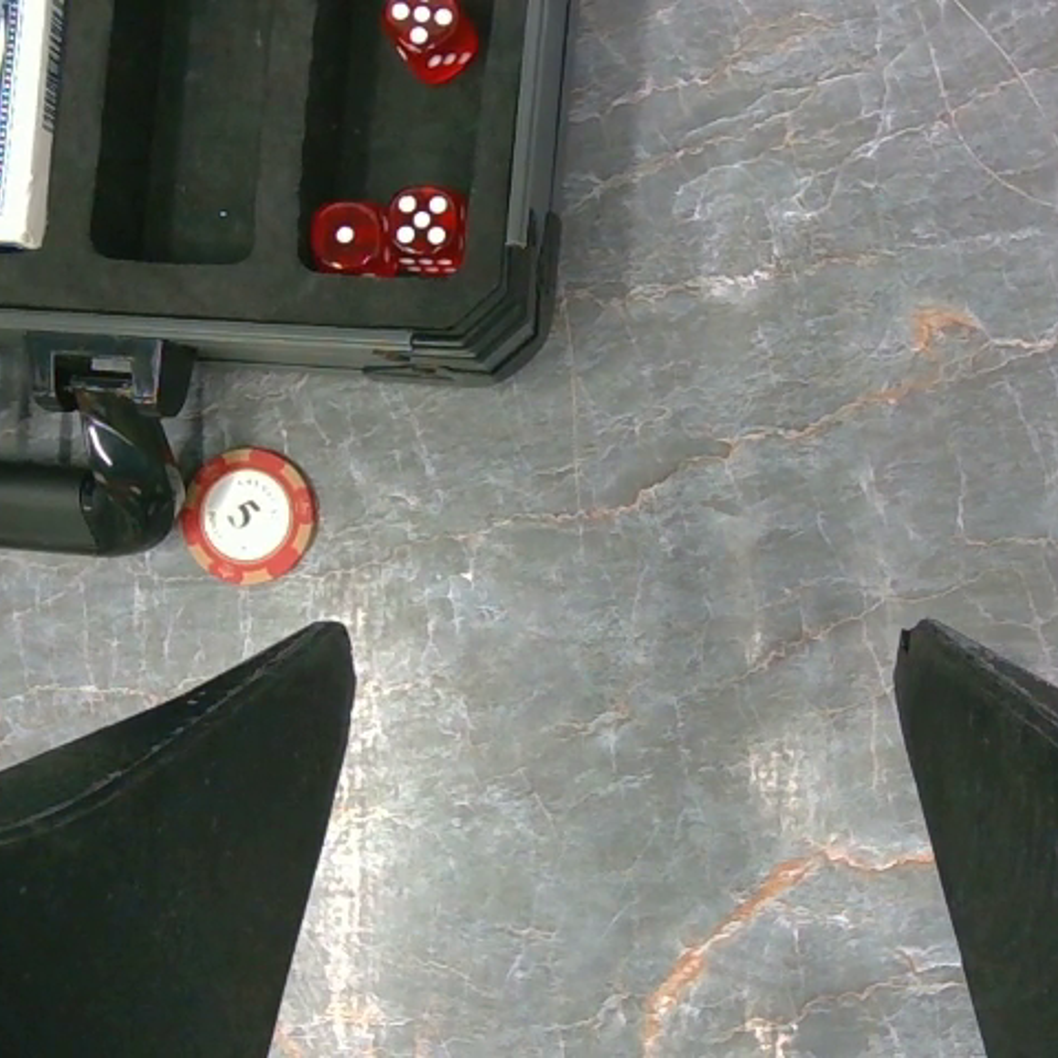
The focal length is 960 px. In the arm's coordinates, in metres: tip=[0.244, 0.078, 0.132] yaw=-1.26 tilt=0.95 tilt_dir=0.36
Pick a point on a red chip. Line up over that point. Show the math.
Red chip: pixel (250, 512)
Where the gripper would land: (654, 616)
Offset right in the image ≈ -0.118 m
Offset up in the image ≈ 0.029 m
Image right, in the arm's axes = (cos(yaw), sin(yaw)) = (cos(-1.26), sin(-1.26)) = (0.306, -0.952)
Image up, in the arm's axes = (-sin(yaw), cos(yaw)) = (0.952, 0.306)
Move = offset right × image right + offset up × image up = -0.118 × (0.306, -0.952) + 0.029 × (0.952, 0.306) = (-0.008, 0.121) m
Goal = tip + move = (0.244, 0.078) + (-0.008, 0.121) = (0.236, 0.199) m
Length of the move = √((-0.008)² + 0.121²) = 0.121 m
Lined up already (within 0.02 m)? 0.121 ≥ 0.02, so no
